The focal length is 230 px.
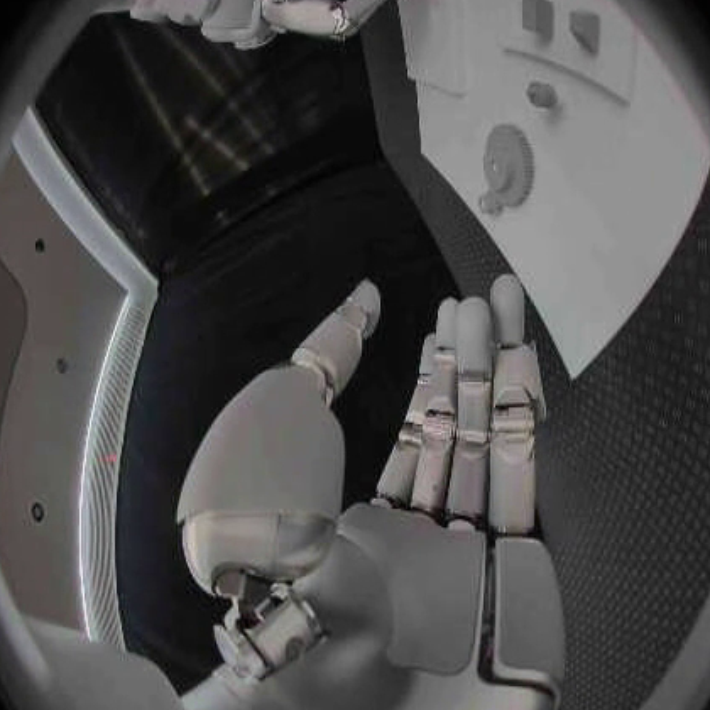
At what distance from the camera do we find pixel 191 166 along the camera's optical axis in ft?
3.268

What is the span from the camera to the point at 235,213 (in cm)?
139.2

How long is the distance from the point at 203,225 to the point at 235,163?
0.481 metres

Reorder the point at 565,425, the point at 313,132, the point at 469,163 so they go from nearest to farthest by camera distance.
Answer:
the point at 565,425 → the point at 469,163 → the point at 313,132

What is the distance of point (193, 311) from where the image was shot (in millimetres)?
1209

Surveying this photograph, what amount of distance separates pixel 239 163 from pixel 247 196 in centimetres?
23.2

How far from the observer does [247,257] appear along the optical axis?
127.3 cm

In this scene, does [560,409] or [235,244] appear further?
[235,244]

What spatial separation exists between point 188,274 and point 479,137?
187.7cm

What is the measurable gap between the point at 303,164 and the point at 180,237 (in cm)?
99.5

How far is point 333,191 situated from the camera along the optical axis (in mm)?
1334

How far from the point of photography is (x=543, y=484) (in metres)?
0.214

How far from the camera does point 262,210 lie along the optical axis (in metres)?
1.447

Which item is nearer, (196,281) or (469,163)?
(469,163)

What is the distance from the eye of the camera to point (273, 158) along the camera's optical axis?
3.798 ft

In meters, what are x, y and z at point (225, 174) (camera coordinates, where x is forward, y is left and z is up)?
(1.134, 0.798, 0.899)

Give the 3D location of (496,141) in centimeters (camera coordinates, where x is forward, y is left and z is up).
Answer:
(15.2, -12.7, 16.0)
